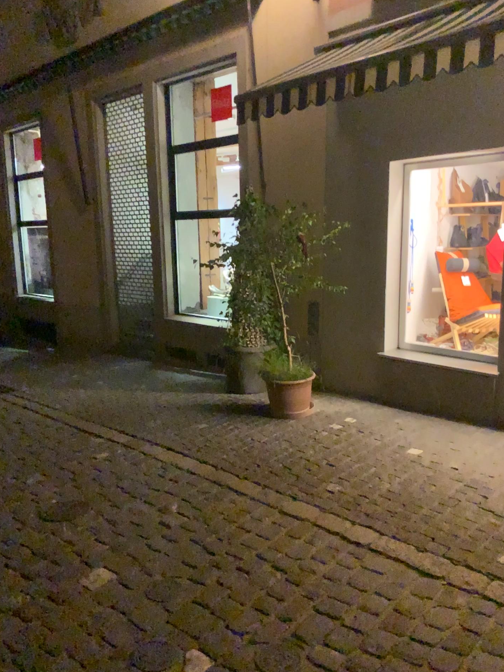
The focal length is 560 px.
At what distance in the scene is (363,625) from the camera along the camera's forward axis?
2.38 metres

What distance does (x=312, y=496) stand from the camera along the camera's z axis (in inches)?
140

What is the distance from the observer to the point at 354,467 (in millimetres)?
3932

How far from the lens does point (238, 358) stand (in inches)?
197

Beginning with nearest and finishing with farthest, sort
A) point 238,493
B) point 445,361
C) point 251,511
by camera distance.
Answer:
point 251,511 → point 238,493 → point 445,361

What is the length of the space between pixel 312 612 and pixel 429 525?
0.99 m

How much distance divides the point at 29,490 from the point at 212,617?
6.02 feet

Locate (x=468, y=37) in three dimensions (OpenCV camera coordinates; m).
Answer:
(1.22, -1.68, 3.16)

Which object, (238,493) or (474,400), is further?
(474,400)

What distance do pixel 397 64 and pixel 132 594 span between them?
3293mm

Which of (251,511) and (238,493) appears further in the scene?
(238,493)

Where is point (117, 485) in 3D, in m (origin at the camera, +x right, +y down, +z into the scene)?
(-0.91, 1.01, 3.80)

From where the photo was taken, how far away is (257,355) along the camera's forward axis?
500 centimetres

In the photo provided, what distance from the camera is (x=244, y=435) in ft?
15.2

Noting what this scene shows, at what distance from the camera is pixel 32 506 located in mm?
3505

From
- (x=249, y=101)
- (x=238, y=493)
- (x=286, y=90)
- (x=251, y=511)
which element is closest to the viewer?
(x=251, y=511)

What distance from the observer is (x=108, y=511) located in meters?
3.43

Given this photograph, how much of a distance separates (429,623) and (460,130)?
368 cm

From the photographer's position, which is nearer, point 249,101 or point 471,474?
point 471,474

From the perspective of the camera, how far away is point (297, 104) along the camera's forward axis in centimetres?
405

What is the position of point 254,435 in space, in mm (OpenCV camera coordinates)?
(20, 813, 4630)

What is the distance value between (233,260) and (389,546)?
2.54m

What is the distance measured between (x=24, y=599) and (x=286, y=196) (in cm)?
367
